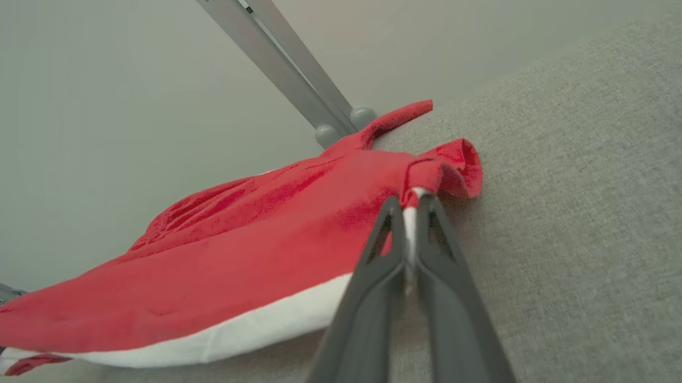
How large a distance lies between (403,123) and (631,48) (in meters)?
0.16

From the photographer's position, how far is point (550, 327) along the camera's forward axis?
5.20 inches

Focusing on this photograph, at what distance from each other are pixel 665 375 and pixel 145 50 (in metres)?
0.62

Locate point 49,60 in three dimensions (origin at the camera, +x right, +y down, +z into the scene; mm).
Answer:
(-402, -182, 562)

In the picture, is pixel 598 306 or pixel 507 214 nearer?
pixel 598 306

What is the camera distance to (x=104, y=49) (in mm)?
544

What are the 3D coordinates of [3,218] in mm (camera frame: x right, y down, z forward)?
(-673, 53, 832)

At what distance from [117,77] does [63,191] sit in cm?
31.6

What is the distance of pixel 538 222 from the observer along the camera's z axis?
0.16m

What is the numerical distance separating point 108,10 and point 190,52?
4.05 inches

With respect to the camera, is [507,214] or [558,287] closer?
[558,287]

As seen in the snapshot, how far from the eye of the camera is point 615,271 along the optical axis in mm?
130

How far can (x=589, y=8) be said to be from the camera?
440 millimetres

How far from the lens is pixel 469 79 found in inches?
21.03

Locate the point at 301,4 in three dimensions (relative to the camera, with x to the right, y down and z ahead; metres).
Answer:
(-0.050, -0.236, 0.477)

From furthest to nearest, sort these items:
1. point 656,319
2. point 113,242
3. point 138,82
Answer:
point 113,242 → point 138,82 → point 656,319

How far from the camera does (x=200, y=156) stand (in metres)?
0.68

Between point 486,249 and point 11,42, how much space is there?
671 millimetres

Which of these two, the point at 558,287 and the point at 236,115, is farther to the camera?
the point at 236,115

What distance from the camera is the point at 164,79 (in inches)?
22.57

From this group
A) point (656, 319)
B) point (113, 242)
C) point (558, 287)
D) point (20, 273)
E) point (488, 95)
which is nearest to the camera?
point (656, 319)

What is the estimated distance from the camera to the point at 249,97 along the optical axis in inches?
23.13

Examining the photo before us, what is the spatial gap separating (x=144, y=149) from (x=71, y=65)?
0.527 feet
